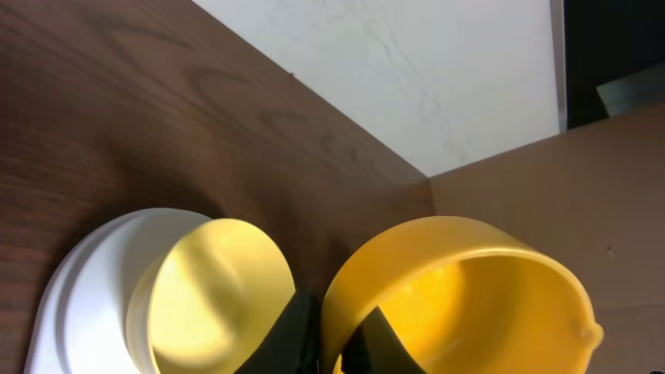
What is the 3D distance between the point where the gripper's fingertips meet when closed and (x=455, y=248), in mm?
38

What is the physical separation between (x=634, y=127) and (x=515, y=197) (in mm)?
288

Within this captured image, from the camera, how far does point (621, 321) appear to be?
69.2cm

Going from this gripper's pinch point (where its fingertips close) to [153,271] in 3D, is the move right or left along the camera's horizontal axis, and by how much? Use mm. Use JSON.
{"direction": "left", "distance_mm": 105}

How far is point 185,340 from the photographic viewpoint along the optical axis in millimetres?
230

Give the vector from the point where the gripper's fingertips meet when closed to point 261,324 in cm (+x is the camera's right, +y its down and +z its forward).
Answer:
(-5.8, 7.5, 17.1)

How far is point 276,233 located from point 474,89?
467 mm

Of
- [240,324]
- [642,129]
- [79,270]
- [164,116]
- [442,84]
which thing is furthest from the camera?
[642,129]

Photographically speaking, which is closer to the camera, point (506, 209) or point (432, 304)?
point (432, 304)

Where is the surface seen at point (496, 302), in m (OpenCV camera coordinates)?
(0.059, 0.042, 0.123)

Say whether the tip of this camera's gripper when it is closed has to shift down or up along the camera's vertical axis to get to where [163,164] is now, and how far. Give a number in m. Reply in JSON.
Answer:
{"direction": "up", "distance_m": 0.054}

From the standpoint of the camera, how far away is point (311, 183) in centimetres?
48.3

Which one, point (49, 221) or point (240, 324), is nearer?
point (49, 221)

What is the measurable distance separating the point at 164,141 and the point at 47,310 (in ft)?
0.523

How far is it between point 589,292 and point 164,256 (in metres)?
0.873

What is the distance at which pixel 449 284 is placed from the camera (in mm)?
128

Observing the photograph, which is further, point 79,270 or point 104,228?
point 104,228

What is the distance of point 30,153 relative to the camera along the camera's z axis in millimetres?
217

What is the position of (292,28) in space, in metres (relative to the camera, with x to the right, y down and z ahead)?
(-0.056, -0.208, 0.440)

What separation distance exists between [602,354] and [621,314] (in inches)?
3.70

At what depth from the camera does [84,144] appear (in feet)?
0.804

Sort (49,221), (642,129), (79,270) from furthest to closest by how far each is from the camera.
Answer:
1. (642,129)
2. (49,221)
3. (79,270)

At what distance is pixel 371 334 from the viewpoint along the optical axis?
67mm

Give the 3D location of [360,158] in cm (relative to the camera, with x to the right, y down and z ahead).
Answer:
(4.7, -5.6, 65.2)

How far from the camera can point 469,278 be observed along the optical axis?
4.94 inches

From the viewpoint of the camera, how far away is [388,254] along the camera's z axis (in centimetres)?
8.8

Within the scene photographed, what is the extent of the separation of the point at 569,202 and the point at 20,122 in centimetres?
95.8
